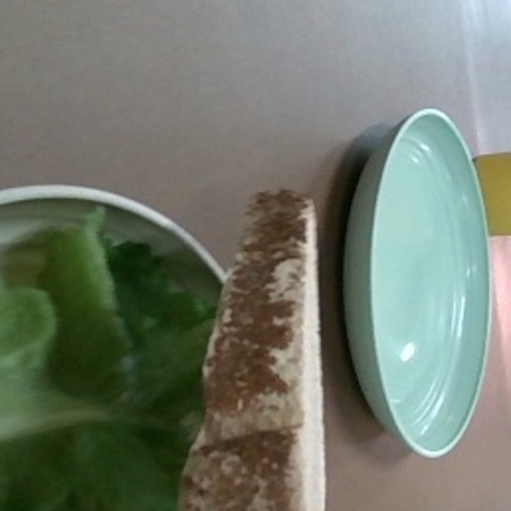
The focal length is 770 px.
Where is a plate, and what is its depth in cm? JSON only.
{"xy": [418, 260], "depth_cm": 49.4}
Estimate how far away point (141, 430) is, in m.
0.204
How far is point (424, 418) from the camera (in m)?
0.481
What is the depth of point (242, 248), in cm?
16.8
